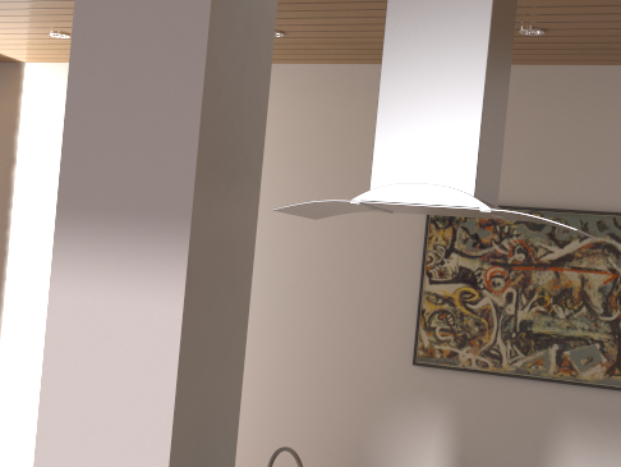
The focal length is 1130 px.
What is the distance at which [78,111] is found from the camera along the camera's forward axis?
292 centimetres

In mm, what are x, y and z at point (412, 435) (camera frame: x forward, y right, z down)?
(5563, 494, 988)

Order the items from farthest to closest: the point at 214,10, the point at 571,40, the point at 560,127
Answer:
the point at 560,127
the point at 571,40
the point at 214,10

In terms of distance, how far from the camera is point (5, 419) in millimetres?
6429

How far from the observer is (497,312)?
17.9 feet

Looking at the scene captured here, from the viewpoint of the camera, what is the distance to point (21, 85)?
6532 millimetres

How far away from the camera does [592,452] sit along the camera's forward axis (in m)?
5.26

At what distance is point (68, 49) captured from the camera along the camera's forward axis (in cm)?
600

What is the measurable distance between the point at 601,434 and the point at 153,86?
322cm

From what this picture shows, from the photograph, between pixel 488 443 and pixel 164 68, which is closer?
pixel 164 68

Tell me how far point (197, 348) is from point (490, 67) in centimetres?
99

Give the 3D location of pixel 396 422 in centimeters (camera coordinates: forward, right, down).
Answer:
(560, 42, 93)

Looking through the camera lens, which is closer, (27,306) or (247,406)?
(247,406)

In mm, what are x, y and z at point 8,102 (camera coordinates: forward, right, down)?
(6558, -1770, -765)

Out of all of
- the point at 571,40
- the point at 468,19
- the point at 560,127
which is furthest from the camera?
the point at 560,127

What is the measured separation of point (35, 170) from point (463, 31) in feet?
14.0

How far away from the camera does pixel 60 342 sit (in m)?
2.90

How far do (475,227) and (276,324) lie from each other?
3.74ft

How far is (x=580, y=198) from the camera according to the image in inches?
211

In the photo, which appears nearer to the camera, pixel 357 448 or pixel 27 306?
pixel 357 448

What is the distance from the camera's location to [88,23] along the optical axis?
2.93 metres

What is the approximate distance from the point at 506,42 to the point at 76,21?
1093mm

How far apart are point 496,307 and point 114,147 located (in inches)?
117
